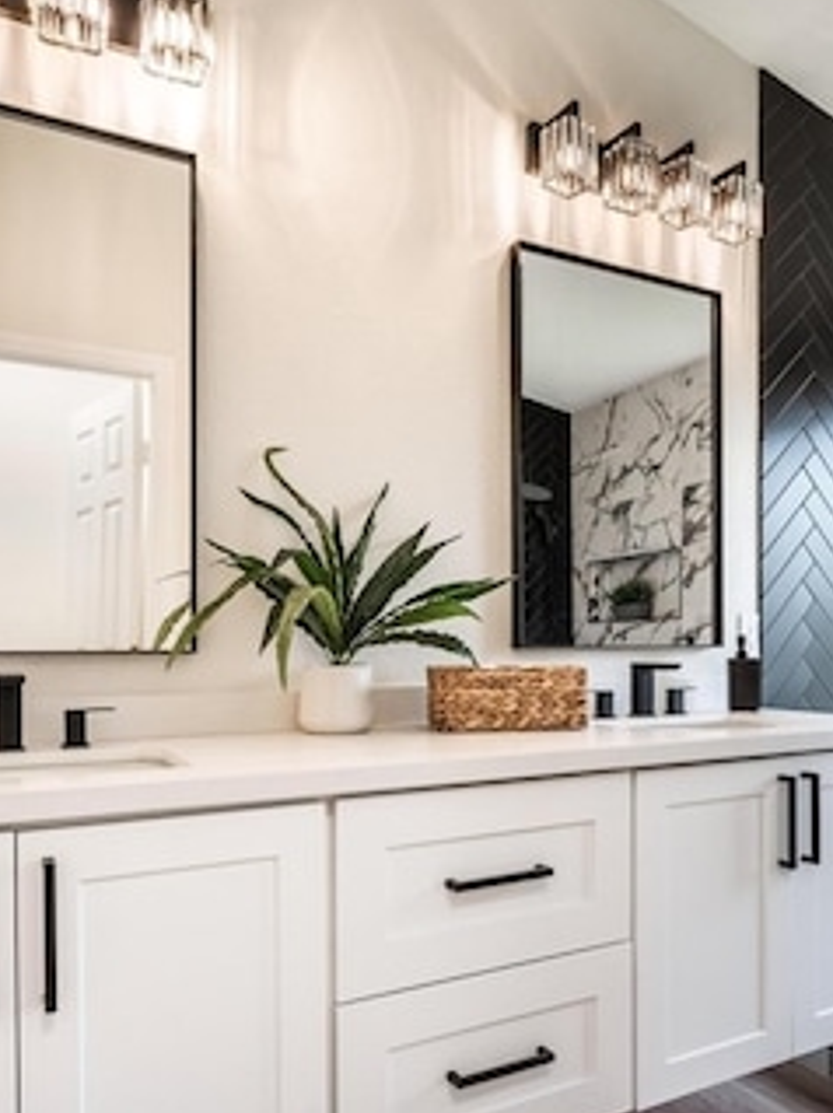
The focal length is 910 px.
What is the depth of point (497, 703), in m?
1.764
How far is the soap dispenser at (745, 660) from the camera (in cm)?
238.7
